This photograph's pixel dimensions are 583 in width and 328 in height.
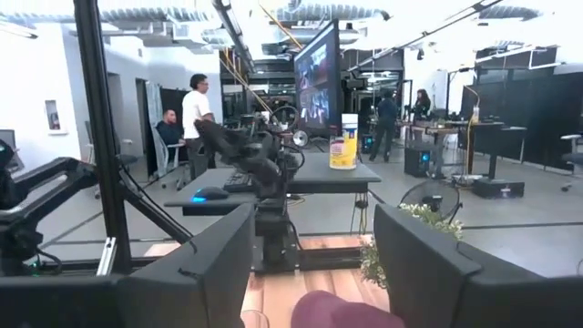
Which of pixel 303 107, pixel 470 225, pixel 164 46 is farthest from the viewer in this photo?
pixel 164 46

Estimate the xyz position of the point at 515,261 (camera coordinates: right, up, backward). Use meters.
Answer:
(1.956, -0.829, -2.510)

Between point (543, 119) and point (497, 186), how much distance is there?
5.599 ft

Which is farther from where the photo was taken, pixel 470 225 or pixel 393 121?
pixel 393 121

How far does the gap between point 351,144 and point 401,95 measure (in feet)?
16.43

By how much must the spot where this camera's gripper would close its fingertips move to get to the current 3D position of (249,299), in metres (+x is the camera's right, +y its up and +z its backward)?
(-0.093, -0.264, -0.511)

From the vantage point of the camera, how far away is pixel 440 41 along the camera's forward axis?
5280 millimetres

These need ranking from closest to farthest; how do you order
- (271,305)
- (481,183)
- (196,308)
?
(196,308), (271,305), (481,183)

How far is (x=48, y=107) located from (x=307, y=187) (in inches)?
210.29

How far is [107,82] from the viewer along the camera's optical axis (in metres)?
0.63

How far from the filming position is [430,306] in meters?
0.07

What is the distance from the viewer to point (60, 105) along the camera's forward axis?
4.64 meters

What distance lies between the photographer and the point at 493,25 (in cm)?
503.1

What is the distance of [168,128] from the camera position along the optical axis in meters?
4.83

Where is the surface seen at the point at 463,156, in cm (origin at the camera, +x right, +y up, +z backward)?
(292.0, 15.7, -488.1)

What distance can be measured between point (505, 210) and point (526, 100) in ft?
8.05

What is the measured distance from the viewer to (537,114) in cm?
481.6

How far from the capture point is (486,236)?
2974 millimetres

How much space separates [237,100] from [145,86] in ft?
5.39

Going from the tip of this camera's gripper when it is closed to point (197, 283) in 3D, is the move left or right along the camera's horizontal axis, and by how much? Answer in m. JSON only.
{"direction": "left", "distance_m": 0.028}

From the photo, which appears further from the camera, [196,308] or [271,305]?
[271,305]

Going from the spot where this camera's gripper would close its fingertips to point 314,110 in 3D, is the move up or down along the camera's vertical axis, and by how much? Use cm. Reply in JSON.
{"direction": "up", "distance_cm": 24.7}

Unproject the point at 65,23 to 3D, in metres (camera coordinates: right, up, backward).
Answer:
(-3.407, 2.177, -4.454)

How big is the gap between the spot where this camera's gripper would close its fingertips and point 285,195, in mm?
596

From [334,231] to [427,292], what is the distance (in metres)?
2.98

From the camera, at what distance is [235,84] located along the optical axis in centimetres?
549.3

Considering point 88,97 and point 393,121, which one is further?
point 393,121
